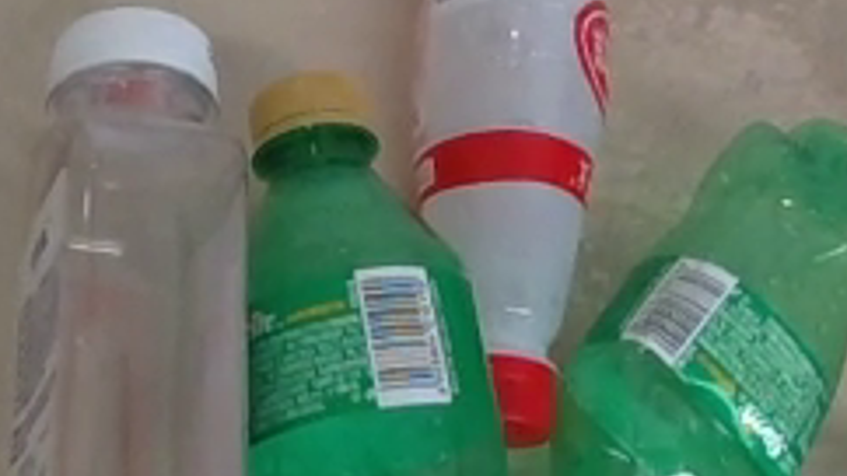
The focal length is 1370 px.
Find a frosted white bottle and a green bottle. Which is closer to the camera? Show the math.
Frosted white bottle: pixel (516, 29), depth ≈ 37.6 cm
Green bottle: pixel (701, 379), depth ≈ 33.0 cm
Comparison: 33.0 < 37.6
Closer: green bottle
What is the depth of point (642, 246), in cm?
41.6
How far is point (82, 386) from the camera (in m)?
0.263
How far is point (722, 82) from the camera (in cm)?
47.0
